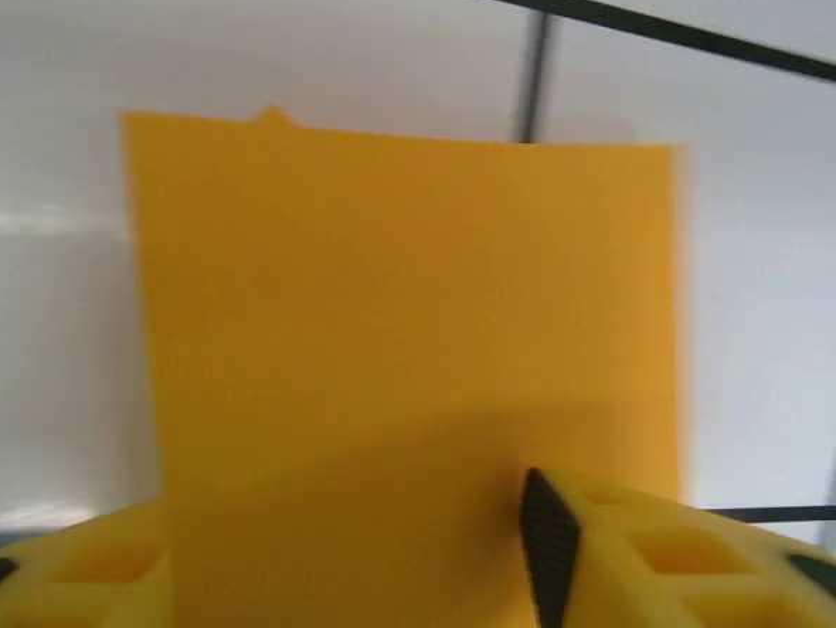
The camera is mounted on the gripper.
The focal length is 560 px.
What's the left-right and up-down distance between where the gripper is pointing and the plane located at (398, 331)? Report lengths in cm.
right 0.1, up 2.3
Tell me how much farther the gripper must advance to line up with the plane located at (398, 331). Report lengths in cm. Just the number.
1.6
